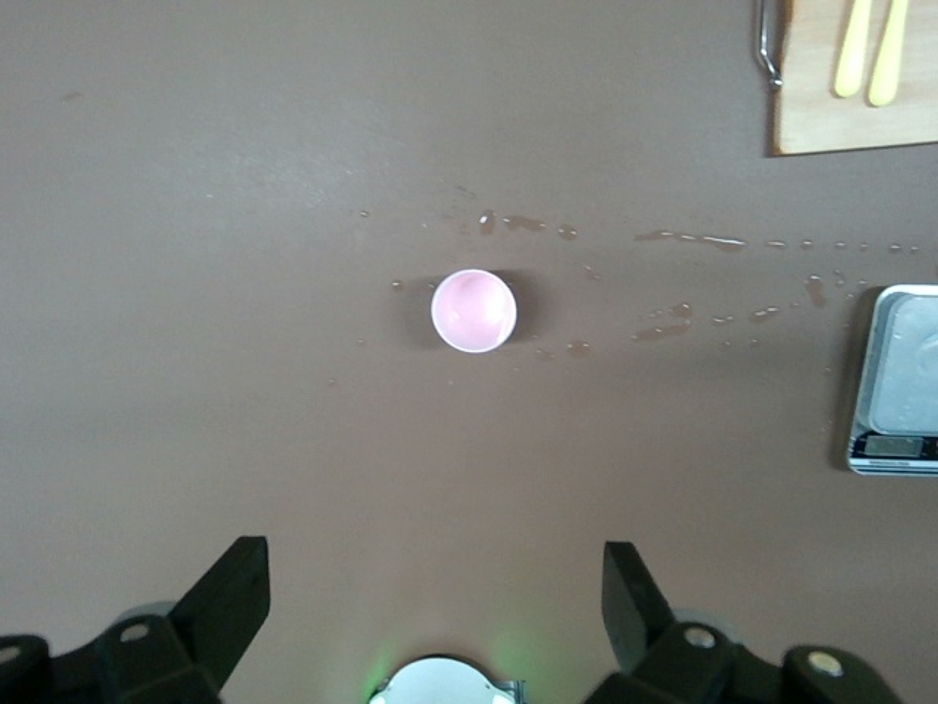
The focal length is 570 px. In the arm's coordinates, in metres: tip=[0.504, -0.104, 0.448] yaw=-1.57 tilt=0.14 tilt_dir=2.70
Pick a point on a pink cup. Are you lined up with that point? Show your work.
Pink cup: pixel (474, 311)
Going straight down, the gripper lands at: (486, 338)
Gap right in the picture ~ -0.012 m
Gap up in the picture ~ 0.023 m
Picture right, in the arm's axes = (cos(yaw), sin(yaw)) = (cos(-1.57), sin(-1.57)) = (0.001, -1.000)
Picture up, in the arm's axes = (-sin(yaw), cos(yaw)) = (1.000, 0.001)
Move = gap right * picture right + gap up * picture up = -0.012 * (0.001, -1.000) + 0.023 * (1.000, 0.001) = (0.023, 0.012) m
Goal = tip + move = (0.504, -0.104) + (0.023, 0.012) = (0.527, -0.092) m
Distance to move = sqrt(0.023**2 + 0.012**2) = 0.026 m
Lined up (within 0.02 m)? 0.026 >= 0.02, so no
